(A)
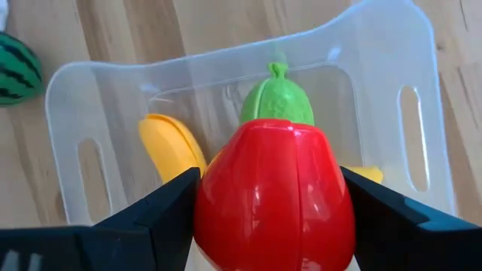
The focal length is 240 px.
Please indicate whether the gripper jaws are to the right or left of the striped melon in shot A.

right

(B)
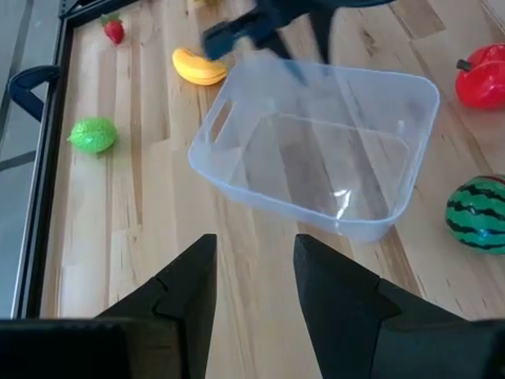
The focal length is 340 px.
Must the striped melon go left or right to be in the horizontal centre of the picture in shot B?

left

